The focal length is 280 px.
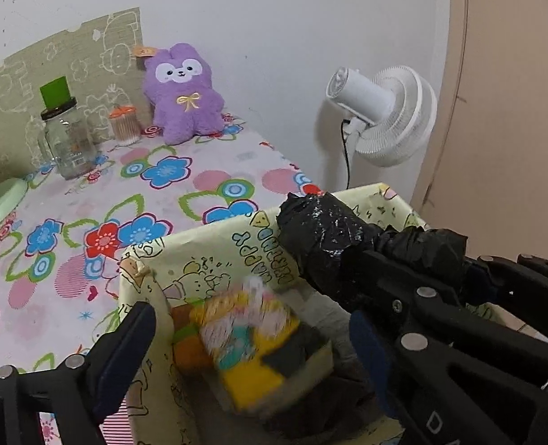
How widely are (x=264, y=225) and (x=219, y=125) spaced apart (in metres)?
0.378

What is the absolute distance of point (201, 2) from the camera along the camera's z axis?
1.428 ft

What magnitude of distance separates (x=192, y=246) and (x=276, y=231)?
0.056m

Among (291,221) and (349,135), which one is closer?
(291,221)

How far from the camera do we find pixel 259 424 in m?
0.149

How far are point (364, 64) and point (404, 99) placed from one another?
0.820ft

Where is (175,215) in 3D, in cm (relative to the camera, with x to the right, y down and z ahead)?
(-12.1, -0.9, 32.3)

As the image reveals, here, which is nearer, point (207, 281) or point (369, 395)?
point (369, 395)

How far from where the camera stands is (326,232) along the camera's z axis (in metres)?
0.128

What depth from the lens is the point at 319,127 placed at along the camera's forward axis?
79.7 centimetres

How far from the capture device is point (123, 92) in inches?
19.02

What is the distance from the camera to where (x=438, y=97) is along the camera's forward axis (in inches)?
35.59

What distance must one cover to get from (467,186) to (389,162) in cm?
56.1

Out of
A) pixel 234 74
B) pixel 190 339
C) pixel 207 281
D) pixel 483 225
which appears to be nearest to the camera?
pixel 190 339

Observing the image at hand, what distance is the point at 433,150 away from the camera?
1.038 m

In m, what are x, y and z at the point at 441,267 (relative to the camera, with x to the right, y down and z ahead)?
(0.060, 0.015, 0.085)

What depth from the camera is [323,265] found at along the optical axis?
0.405ft
